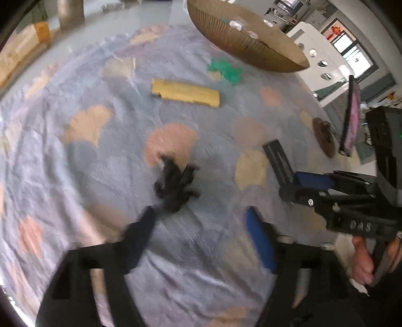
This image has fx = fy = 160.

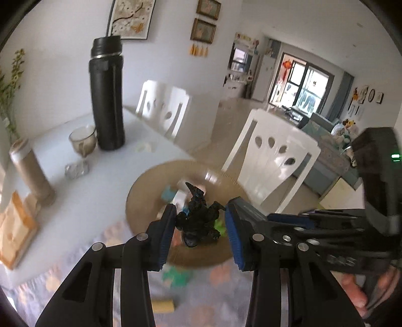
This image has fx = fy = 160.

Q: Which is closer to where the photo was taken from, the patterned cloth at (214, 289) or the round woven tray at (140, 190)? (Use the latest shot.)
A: The patterned cloth
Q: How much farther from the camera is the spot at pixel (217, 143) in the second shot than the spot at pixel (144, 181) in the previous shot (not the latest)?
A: 2.038 metres
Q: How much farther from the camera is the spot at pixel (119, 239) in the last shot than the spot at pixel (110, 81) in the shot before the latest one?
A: 0.136 metres
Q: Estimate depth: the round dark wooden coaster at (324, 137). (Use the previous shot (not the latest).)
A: 0.233 metres
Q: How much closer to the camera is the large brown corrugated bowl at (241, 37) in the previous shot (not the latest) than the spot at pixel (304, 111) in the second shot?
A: 3.869 metres
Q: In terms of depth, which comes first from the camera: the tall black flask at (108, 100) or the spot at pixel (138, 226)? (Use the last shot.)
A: The spot at pixel (138, 226)
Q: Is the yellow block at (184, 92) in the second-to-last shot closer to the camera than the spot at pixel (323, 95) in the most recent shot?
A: Yes
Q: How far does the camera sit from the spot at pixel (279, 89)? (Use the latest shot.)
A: 4.594 metres
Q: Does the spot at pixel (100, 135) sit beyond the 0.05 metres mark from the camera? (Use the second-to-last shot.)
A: Yes
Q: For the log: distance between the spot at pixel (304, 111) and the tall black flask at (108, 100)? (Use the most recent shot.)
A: 5.460 metres
